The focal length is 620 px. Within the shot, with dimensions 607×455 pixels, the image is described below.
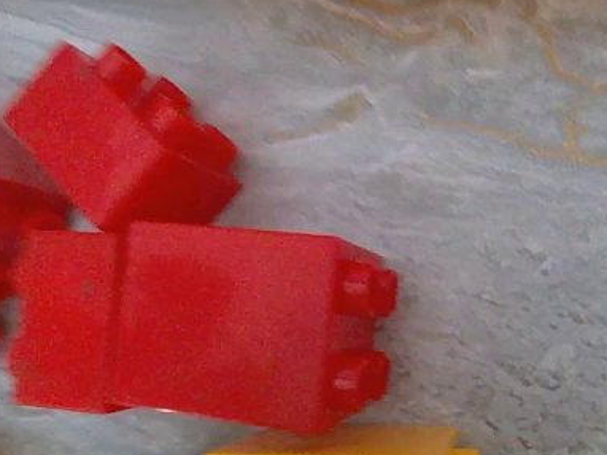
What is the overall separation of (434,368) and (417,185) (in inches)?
1.48

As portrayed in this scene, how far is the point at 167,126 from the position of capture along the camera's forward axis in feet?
0.38

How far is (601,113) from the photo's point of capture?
0.12 meters

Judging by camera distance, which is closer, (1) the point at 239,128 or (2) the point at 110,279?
(2) the point at 110,279

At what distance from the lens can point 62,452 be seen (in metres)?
0.15

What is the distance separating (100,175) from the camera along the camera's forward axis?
11.5 cm

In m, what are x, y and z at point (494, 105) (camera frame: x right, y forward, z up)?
(0.039, 0.124, 0.025)

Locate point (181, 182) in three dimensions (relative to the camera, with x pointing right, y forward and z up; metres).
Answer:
(-0.022, 0.121, 0.008)

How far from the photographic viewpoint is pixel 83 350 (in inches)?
4.40

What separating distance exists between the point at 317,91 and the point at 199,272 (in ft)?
0.17

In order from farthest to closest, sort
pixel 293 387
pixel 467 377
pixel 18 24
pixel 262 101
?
pixel 18 24 > pixel 262 101 > pixel 467 377 > pixel 293 387

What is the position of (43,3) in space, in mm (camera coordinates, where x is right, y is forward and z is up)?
(-63, 166, 55)

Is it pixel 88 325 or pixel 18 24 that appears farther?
pixel 18 24

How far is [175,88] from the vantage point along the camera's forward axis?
140 millimetres

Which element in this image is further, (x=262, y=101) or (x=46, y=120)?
(x=262, y=101)

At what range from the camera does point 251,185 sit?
5.51 inches

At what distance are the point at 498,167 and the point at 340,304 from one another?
0.05m

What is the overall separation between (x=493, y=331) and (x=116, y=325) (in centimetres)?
7.0

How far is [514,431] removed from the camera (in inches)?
4.47

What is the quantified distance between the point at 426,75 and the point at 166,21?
6.4 centimetres

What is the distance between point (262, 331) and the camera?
101mm

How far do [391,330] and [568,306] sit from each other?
35 millimetres

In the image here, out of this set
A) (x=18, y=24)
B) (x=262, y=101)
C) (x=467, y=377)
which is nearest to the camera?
(x=467, y=377)
